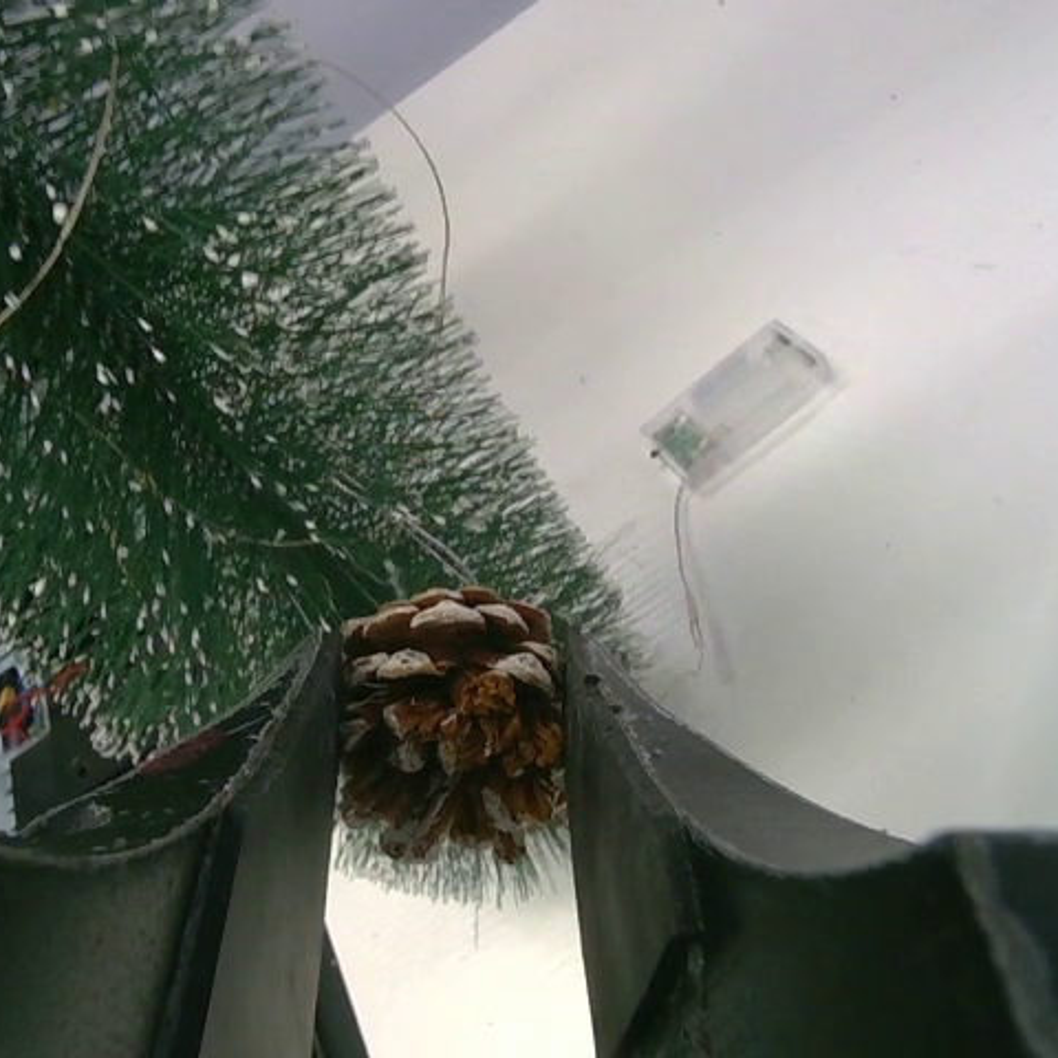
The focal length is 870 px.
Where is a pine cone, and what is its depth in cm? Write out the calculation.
Pixel: (452, 717)
Edge pixels: (452, 591), (452, 840)
Span in the image = 840 - 591 = 249 px
True span ≈ 3.9 cm
Distance from the camera = focal length * true span / span in the image = 870 * 3.9 / 249 = 13.6 cm
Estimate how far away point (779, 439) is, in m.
0.367
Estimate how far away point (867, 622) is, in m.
0.321
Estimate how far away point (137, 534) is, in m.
0.176
